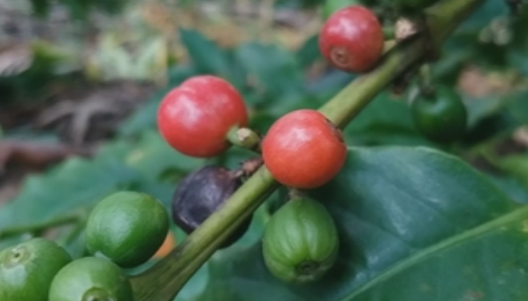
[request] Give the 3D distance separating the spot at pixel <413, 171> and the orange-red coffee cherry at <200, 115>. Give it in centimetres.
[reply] 4
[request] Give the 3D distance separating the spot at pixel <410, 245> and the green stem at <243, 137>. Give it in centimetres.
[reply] 4
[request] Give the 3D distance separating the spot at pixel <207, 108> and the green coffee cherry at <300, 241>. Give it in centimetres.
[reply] 3
